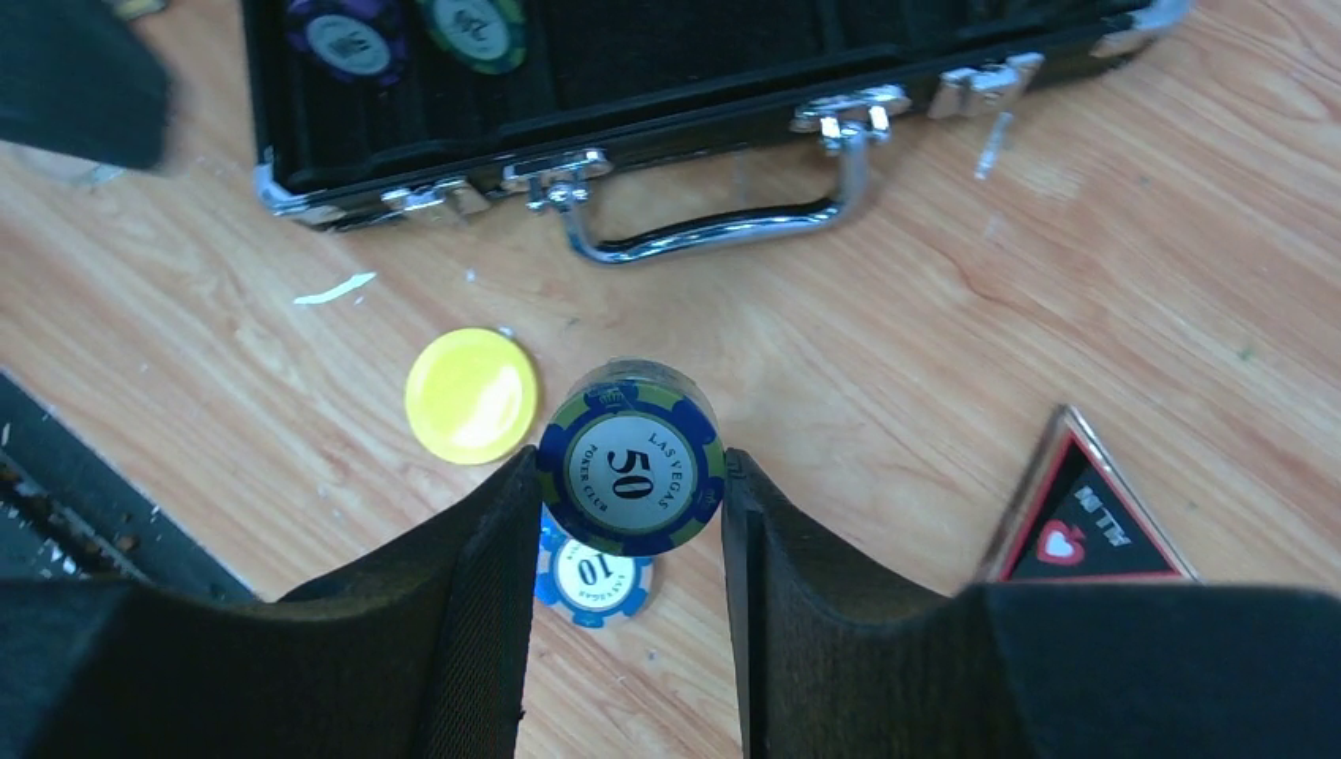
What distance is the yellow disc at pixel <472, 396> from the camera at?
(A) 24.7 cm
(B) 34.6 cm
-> (A) 24.7 cm
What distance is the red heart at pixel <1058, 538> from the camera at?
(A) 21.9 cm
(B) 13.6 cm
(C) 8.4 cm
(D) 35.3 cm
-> (A) 21.9 cm
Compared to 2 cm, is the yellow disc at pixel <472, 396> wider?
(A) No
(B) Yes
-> (B) Yes
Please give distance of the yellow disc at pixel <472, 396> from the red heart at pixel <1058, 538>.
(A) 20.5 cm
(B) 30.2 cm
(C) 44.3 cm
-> (A) 20.5 cm
